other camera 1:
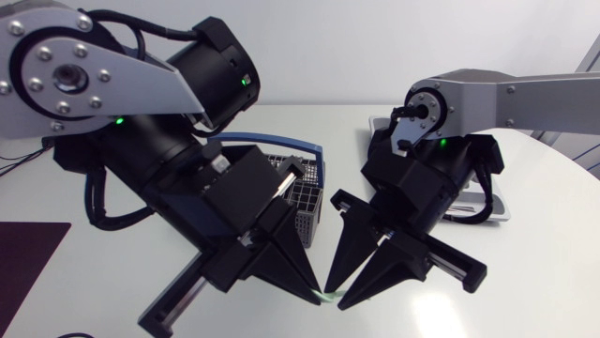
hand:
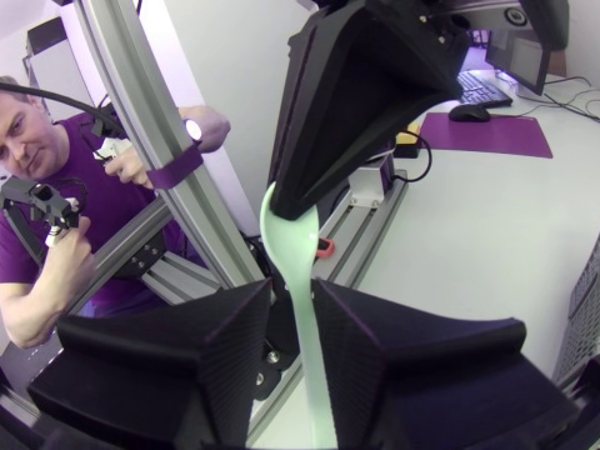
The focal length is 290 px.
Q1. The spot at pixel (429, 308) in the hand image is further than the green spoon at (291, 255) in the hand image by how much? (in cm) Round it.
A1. 20

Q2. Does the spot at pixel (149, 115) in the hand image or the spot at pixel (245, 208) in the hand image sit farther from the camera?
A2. spot at pixel (245, 208) in the hand image

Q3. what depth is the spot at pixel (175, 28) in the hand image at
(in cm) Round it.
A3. 94

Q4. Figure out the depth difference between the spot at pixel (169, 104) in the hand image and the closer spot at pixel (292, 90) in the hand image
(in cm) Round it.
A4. 5

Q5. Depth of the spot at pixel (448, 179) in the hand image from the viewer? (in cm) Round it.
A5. 49

